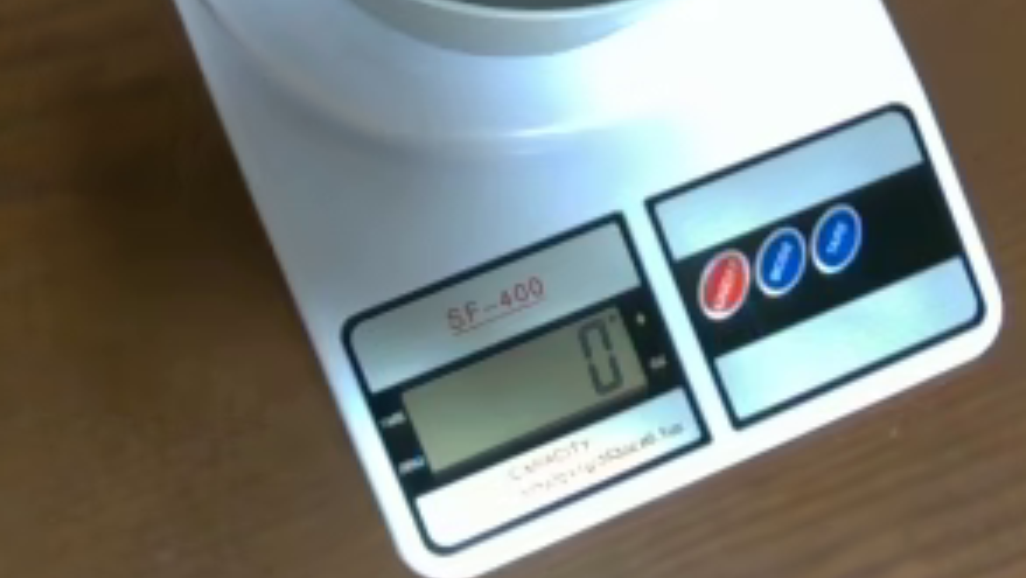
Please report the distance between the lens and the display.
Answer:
25.0 centimeters.
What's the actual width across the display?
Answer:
1.9 centimeters.
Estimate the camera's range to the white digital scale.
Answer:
25.3 centimeters.
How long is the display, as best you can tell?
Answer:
5.0 centimeters.
